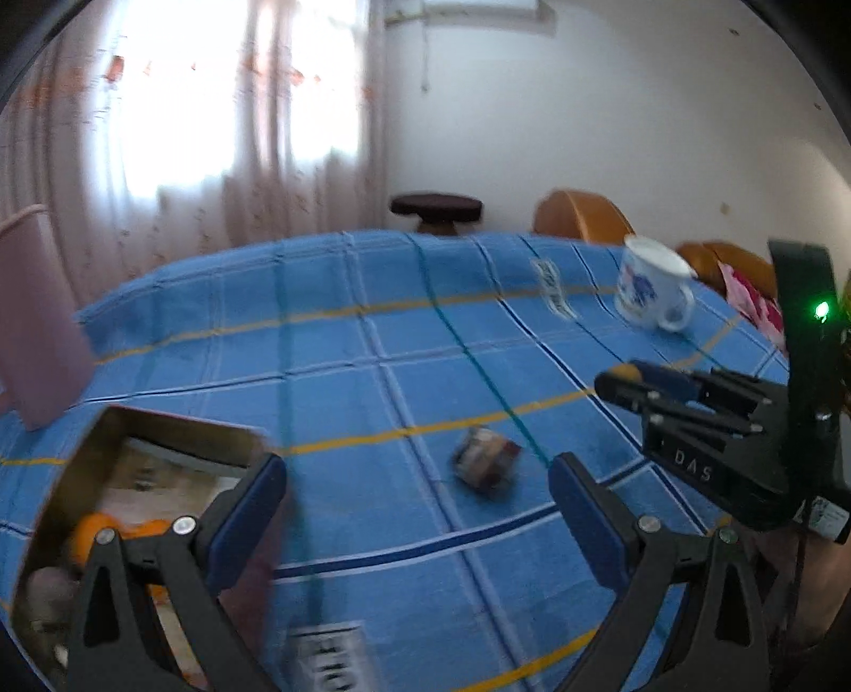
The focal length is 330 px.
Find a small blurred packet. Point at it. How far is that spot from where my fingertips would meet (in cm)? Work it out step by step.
Where the fingertips would meet: pixel (415, 448), depth ≈ 13.1 cm
Small blurred packet: pixel (485, 457), depth ≈ 16.2 cm
Ahead = object depth − fingertip depth = 16.2 − 13.1 = 3.1 cm
Right of the fingertips ≈ 3.6 cm
Down from the fingertips ≈ 1.4 cm
Distance = √(ahead² + right² + down²) = √(3.1² + 3.6² + 1.4²) = 5.0 cm
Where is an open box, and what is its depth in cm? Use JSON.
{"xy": [176, 426], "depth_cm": 15.1}
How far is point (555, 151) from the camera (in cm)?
179.8
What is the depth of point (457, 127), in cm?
188.6
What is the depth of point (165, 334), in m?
0.276
